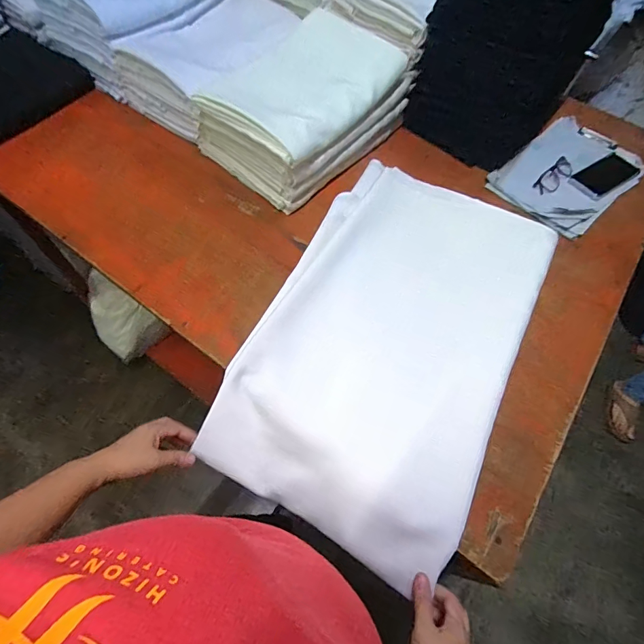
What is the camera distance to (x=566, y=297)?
71.5 centimetres

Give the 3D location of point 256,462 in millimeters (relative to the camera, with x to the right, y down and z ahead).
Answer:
(-100, 213, 582)

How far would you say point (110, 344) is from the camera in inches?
50.62

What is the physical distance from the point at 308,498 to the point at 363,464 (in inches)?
3.74

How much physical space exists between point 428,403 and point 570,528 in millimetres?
1111

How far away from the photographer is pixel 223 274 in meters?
0.715

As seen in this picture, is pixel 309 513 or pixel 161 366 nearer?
pixel 309 513

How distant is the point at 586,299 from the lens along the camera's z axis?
2.333 ft

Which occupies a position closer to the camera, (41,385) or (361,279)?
(361,279)

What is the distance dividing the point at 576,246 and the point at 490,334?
326 millimetres

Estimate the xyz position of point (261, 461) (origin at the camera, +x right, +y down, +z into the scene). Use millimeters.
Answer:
(-92, 213, 584)

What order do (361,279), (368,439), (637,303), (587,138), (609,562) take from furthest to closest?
(637,303) → (609,562) → (587,138) → (361,279) → (368,439)

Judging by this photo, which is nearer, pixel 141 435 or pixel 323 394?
pixel 141 435

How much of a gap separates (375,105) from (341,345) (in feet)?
1.721

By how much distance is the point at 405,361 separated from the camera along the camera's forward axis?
2.075 ft

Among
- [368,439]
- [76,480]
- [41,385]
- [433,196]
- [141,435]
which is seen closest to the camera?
[76,480]

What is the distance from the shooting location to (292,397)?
1.987ft

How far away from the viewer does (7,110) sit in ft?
3.865

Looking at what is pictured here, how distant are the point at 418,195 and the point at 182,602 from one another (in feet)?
2.476

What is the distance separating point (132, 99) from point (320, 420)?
2.795 feet

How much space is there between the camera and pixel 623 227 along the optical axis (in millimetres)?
800

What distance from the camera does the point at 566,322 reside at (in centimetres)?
68.1

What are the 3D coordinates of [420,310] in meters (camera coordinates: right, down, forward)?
(0.173, -0.021, 0.671)
